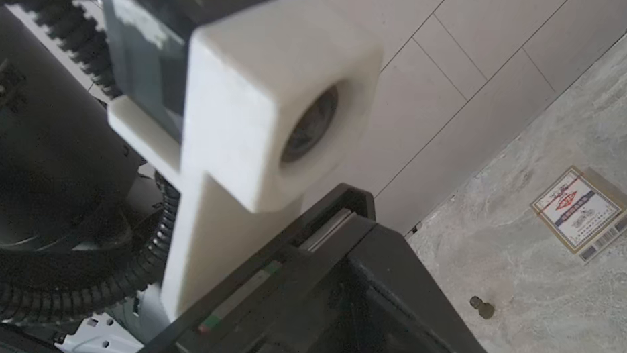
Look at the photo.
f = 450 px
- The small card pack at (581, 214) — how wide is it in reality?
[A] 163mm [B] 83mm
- B
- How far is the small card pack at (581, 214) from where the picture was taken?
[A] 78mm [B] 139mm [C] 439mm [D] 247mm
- C
